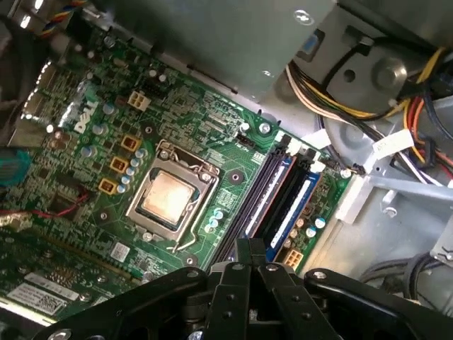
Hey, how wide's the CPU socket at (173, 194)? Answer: 2.0 in.
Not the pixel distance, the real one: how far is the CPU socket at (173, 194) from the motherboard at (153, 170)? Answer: 0.9 in.
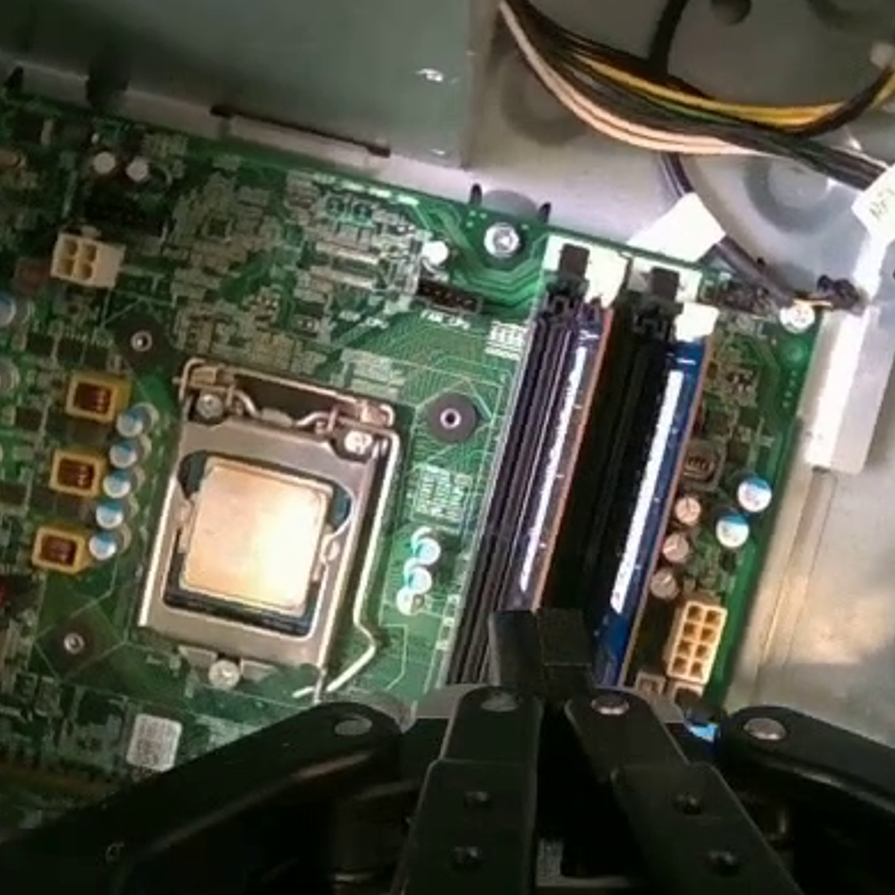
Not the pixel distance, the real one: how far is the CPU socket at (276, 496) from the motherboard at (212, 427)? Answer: 0.9 in.
